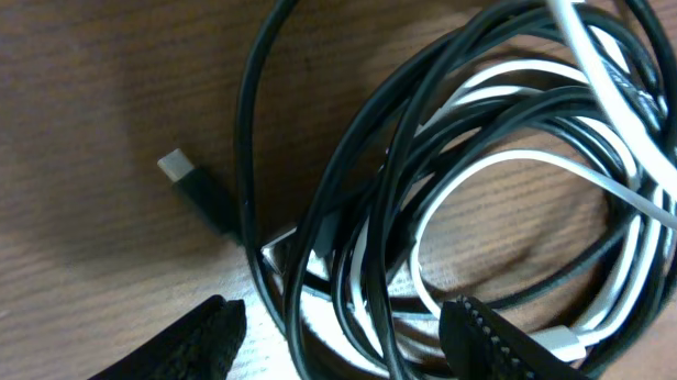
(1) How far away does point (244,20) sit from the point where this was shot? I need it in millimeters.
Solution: roughly 101 mm
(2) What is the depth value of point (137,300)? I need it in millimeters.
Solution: roughly 113 mm
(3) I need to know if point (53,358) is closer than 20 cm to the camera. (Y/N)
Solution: Y
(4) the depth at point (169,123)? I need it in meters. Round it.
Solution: roughly 0.10 m
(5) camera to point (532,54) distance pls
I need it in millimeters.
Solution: roughly 116 mm
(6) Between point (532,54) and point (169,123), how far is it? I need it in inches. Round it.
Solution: roughly 5 in
